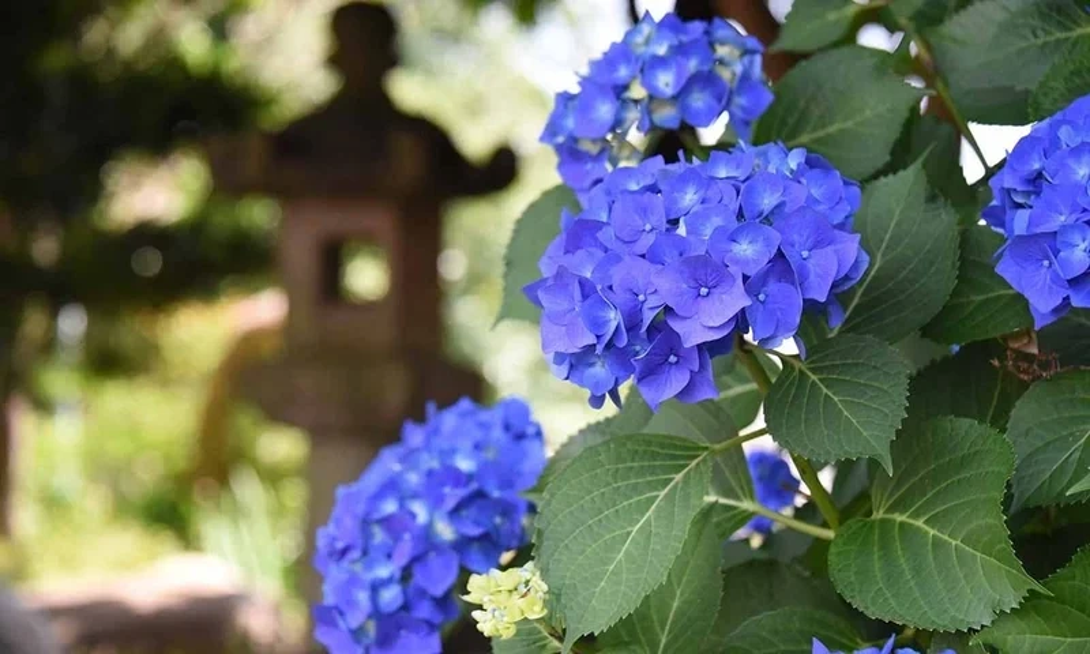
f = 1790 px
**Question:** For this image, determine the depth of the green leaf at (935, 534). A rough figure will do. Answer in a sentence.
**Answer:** The green leaf at (935, 534) sits about 0.79 m away.

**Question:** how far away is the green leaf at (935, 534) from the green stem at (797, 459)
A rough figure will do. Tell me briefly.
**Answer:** About 0.07 m.

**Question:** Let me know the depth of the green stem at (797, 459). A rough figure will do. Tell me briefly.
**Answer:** 0.83 m.

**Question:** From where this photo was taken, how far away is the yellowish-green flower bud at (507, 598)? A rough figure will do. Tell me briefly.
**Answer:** Maybe 0.79 m.

